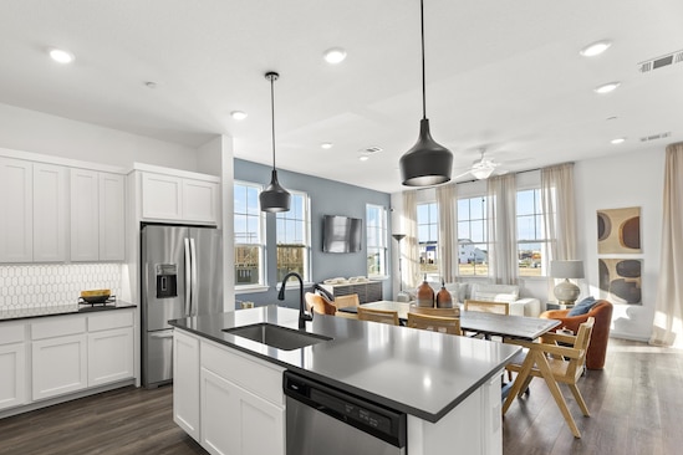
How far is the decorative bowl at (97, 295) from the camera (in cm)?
359.4
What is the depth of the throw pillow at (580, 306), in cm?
422.5
